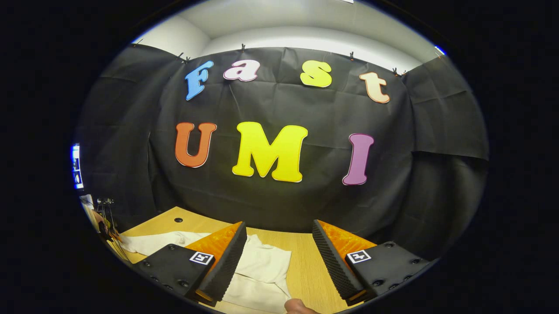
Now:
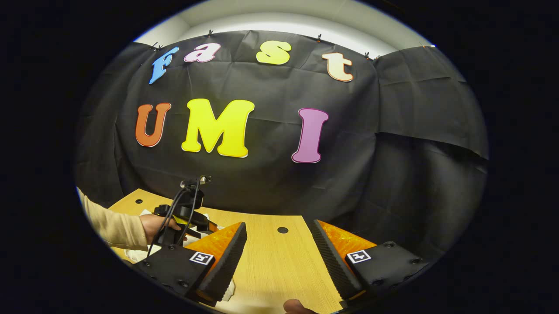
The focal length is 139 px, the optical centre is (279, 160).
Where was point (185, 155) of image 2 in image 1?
[236, 179]
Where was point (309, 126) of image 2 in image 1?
[358, 151]
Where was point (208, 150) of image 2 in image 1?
[262, 174]
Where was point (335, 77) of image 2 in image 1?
[374, 99]
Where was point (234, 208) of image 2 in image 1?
[286, 229]
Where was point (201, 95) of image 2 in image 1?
[251, 118]
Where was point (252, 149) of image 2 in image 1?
[306, 174]
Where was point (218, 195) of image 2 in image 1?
[271, 217]
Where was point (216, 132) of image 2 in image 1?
[271, 157]
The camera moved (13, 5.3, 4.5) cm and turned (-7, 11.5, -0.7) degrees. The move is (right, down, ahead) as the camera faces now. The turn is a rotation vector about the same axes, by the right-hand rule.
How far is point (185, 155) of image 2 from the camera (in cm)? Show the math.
Same point in image 1: (236, 179)
Lens distortion: too large to triangulate
Estimated depth ≈ 62.4 cm
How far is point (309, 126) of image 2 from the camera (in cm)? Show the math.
Same point in image 1: (358, 151)
Lens distortion: too large to triangulate
Estimated depth ≈ 67.9 cm
